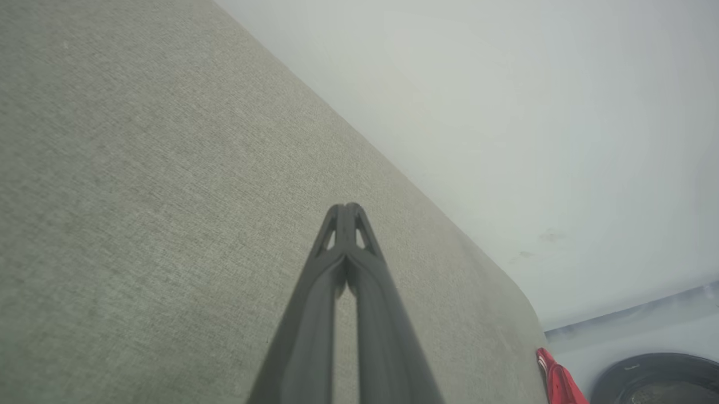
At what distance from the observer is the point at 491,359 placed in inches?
14.21

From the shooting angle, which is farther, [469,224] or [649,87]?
[469,224]

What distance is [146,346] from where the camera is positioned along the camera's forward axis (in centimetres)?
13.8

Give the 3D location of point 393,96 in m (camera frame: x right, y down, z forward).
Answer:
(0.074, -0.232, 0.608)

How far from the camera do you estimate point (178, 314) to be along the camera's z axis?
15.3 centimetres

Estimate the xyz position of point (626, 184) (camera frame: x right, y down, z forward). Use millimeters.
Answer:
(685, -43, 697)

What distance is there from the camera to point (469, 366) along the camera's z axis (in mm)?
319

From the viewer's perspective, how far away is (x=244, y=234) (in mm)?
204

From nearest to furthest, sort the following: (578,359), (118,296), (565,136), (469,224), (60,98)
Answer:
(118,296) < (60,98) < (565,136) < (469,224) < (578,359)

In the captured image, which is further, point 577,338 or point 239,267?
point 577,338

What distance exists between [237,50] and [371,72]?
317mm

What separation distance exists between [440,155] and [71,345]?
0.68 metres

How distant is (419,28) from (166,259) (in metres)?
0.56

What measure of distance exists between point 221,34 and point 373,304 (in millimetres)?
383

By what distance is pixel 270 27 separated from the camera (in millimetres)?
544

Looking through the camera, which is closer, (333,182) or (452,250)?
(333,182)

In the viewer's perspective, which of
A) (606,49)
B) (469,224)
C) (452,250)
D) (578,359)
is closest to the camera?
(452,250)

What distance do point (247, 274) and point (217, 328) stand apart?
37 millimetres

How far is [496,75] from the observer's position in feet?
1.85

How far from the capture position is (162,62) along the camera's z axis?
0.23 m

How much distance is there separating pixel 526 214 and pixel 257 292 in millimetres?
794

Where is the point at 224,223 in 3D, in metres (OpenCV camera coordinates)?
(-0.095, 0.015, 0.197)

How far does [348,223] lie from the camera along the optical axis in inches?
3.73
